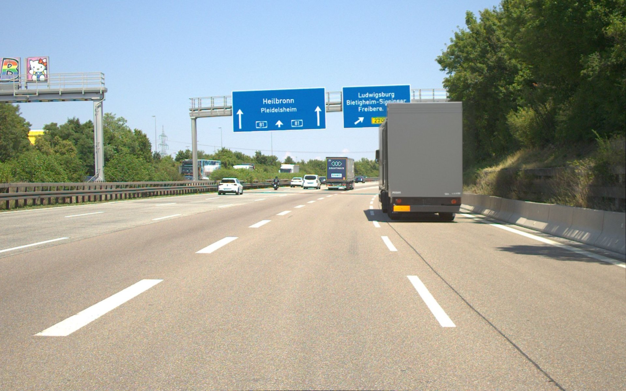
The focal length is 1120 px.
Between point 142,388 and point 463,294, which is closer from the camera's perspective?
point 142,388

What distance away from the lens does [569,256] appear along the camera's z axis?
22.5 metres

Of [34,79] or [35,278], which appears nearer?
[35,278]

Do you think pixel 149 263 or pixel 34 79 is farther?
pixel 34 79

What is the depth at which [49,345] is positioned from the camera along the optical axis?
10182 millimetres

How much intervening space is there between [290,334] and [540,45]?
29544 millimetres

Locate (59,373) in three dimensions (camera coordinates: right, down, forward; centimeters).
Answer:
(-198, 143, 882)

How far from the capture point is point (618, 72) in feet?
114

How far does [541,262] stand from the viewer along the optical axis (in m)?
20.5

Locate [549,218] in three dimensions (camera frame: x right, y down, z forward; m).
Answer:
(7.29, 0.82, 34.09)

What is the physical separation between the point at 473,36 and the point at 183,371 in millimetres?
60276

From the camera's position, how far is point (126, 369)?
9.00m

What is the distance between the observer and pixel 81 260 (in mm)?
20058

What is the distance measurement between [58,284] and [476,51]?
50.1 metres

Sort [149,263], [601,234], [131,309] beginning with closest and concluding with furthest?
[131,309] → [149,263] → [601,234]

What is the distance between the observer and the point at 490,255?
22.7 m

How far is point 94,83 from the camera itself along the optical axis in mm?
72228

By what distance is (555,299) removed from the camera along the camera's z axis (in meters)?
14.6

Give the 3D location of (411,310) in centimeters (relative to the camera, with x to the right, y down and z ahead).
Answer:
(121, 141, 1338)

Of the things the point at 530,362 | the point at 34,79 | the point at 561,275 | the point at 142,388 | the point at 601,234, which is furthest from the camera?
the point at 34,79

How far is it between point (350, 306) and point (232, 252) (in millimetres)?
9338

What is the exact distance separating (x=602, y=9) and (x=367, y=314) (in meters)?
24.8

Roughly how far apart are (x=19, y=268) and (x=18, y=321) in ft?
22.0
